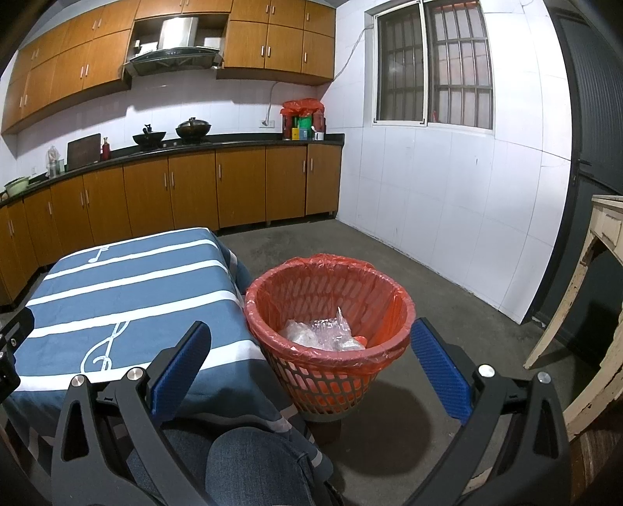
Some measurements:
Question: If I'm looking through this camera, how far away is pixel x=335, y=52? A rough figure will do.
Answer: It's roughly 72 inches from the lens.

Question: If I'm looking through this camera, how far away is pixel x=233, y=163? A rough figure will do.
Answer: It's roughly 68 inches from the lens.

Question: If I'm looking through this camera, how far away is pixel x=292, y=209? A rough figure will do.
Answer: It's roughly 85 inches from the lens.

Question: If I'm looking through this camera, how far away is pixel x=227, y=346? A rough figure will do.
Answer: It's roughly 11 inches from the lens.

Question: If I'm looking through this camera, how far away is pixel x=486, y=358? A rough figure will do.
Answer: It's roughly 31 inches from the lens.

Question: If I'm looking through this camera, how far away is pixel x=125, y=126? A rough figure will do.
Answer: It's roughly 59 inches from the lens.

